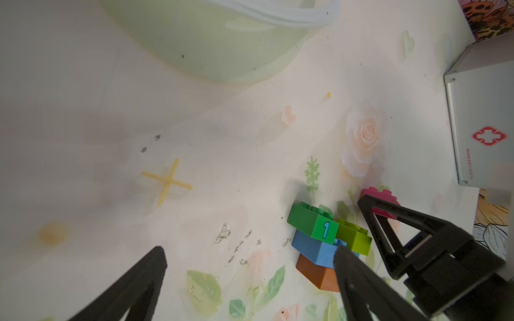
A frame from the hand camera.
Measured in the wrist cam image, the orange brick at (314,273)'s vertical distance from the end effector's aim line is 0.085 meters down.
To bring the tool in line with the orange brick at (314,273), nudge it right.
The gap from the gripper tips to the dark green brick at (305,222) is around 0.085 meters.
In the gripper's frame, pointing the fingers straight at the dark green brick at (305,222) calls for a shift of 0.049 meters right and 0.037 meters down.
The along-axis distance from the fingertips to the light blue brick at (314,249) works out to 0.048 meters.
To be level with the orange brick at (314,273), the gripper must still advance 0.044 meters.
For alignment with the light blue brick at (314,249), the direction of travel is right.
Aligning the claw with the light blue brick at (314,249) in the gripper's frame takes 0.057 meters right and 0.059 meters down.
